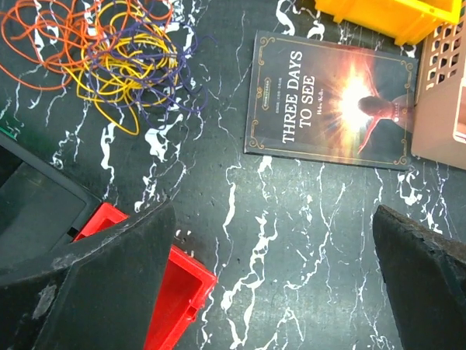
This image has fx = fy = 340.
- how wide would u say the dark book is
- 14.4 cm.
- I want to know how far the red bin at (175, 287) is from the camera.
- 36.3 cm.
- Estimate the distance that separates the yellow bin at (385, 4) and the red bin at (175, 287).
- 39.6 cm.
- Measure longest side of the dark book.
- 21.0 cm.
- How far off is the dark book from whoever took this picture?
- 41.1 cm.
